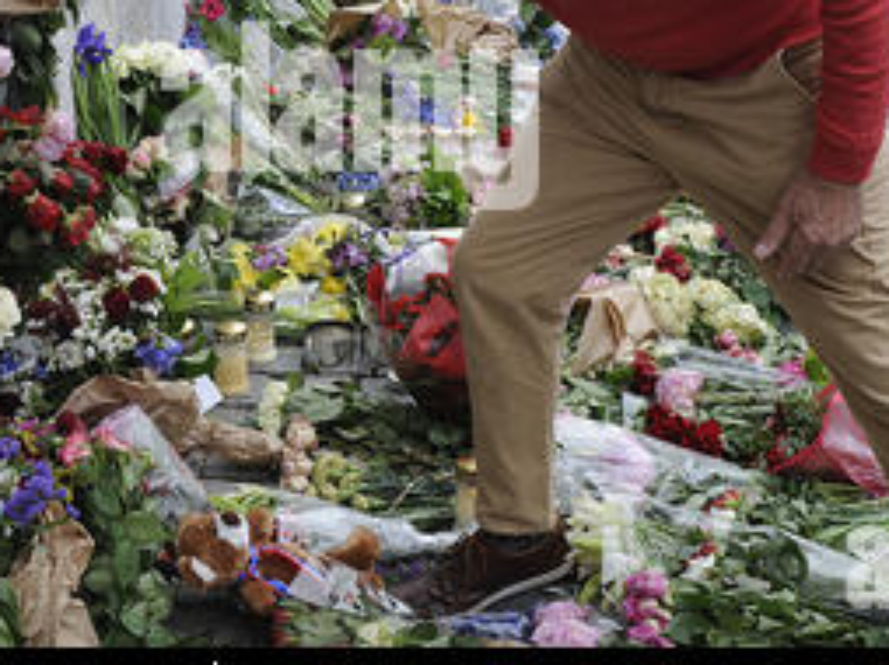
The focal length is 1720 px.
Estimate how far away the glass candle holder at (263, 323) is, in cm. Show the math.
Edges: (259, 292), (262, 365)
Actual span ≈ 19.2 cm
Span in pixels = sqrt((262 - 259)^2 + (365 - 292)^2) = 73 px
Distance = focal length * actual span / span in pixels = 1720 * 19.2 / 73 = 452.4 cm
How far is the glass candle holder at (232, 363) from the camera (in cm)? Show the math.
Edges: (230, 320), (232, 397)
Actual span ≈ 19.2 cm
Span in pixels = sqrt((232 - 230)^2 + (397 - 320)^2) = 77 px
Distance = focal length * actual span / span in pixels = 1720 * 19.2 / 77 = 428.9 cm
